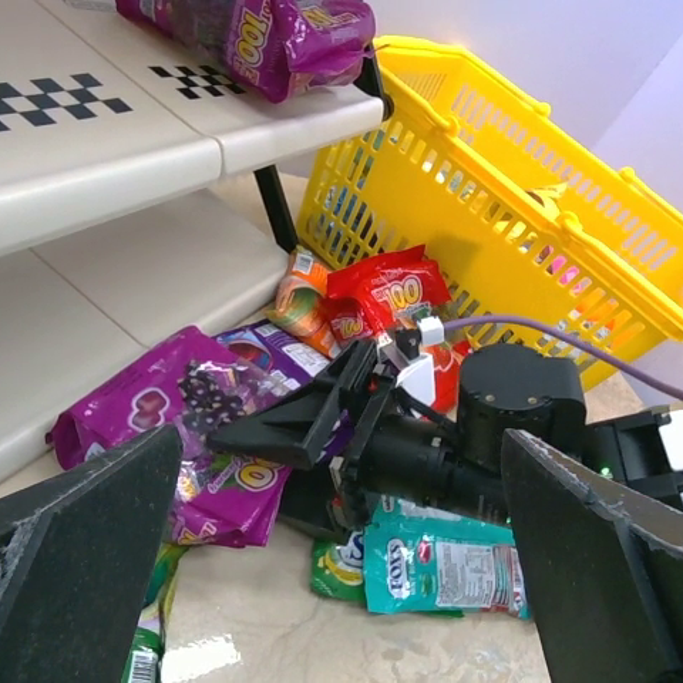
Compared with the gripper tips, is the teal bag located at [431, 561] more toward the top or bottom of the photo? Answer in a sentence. The teal bag located at [431, 561] is closer to the bottom edge than the gripper tips.
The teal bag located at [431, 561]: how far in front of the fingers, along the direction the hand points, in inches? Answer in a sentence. Along the tool axis, the teal bag located at [431, 561] sits beyond the tool tip by 3.3 inches.
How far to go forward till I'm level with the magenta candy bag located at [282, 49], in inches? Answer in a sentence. Looking down the gripper's axis, the fingertips are behind the magenta candy bag located at [282, 49] by 11.6 inches.
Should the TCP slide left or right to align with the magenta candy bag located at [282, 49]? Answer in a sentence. Aligning the TCP with the magenta candy bag located at [282, 49] requires a shift to the left.
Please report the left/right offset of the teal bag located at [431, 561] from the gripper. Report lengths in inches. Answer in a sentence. Seen from the wrist camera, the teal bag located at [431, 561] is offset from the fingertips by 2.3 inches to the right.
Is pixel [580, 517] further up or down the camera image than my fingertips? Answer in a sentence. Pixel [580, 517] is further down in the camera image.
